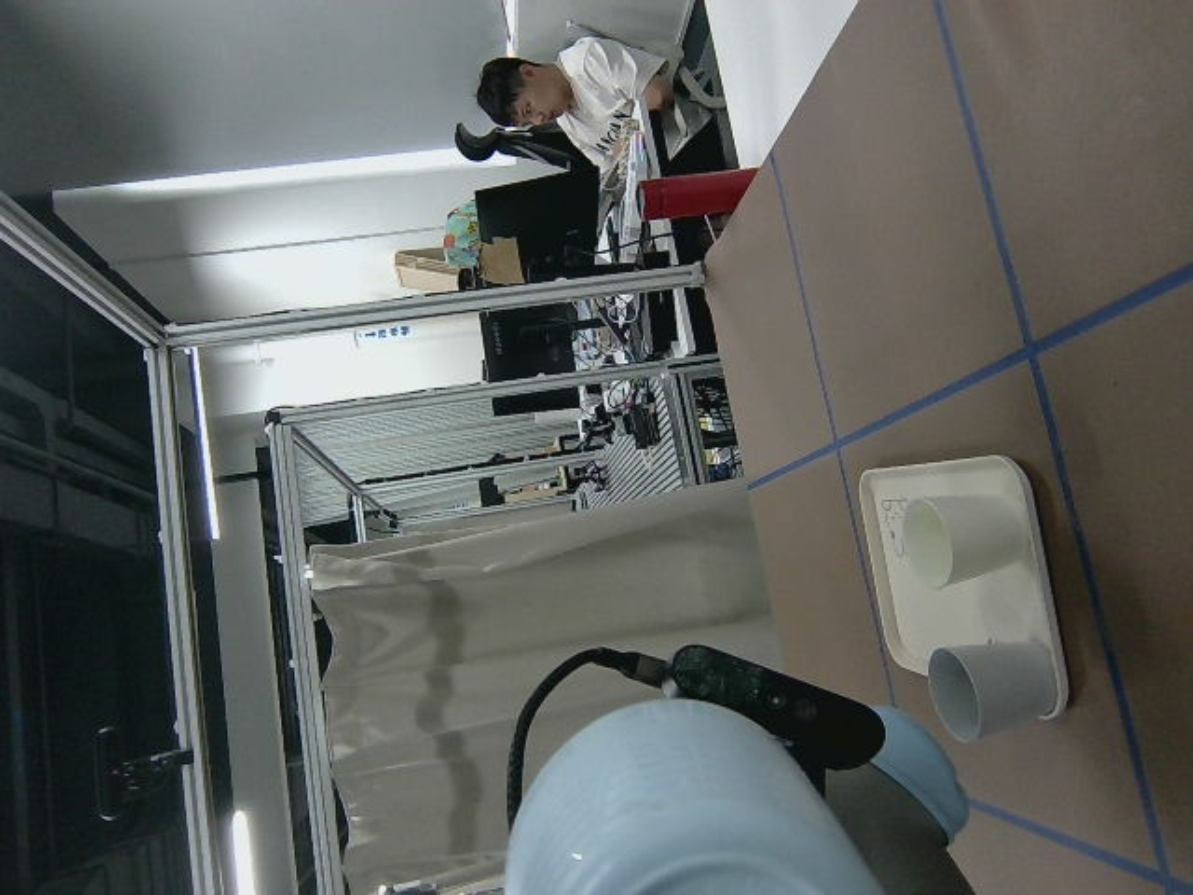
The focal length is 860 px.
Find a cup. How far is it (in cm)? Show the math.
Pixel: (988, 688)
Edges: (990, 644), (995, 731)
Size in the image = √((995 − 990)² + (731 − 644)²) = 87 px
Actual size ≈ 6.9 cm
Depth = focal length × actual size / size in the image = 860 × 6.9 / 87 = 68.2 cm
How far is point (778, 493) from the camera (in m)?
1.315
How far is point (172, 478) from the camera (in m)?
1.353
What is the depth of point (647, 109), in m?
2.296
